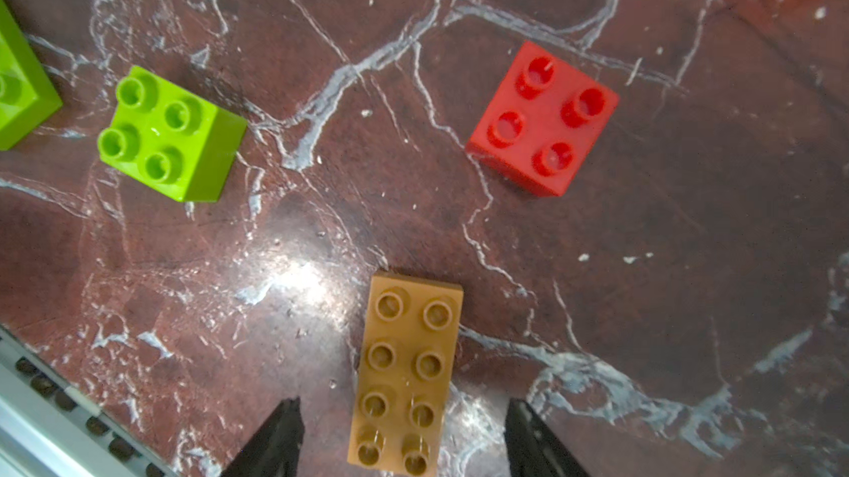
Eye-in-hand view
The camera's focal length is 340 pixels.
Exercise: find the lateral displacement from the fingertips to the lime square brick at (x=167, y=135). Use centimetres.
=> For the lime square brick at (x=167, y=135): 7.6 centimetres to the left.
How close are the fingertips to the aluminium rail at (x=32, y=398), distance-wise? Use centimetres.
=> Around 16.6 centimetres to the aluminium rail at (x=32, y=398).
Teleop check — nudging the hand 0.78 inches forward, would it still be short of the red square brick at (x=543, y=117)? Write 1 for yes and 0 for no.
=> 1
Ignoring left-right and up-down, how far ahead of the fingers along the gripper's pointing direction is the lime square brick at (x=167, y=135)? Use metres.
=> Roughly 0.046 metres ahead of the tips.
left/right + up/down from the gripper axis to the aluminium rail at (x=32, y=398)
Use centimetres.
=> To center the aluminium rail at (x=32, y=398) on the tool axis, the gripper moves 15.8 centimetres to the left and 3.8 centimetres down.
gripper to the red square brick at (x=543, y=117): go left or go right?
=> Confirmed: right.
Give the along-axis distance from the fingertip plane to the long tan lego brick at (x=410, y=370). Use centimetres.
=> Roughly 1.9 centimetres.
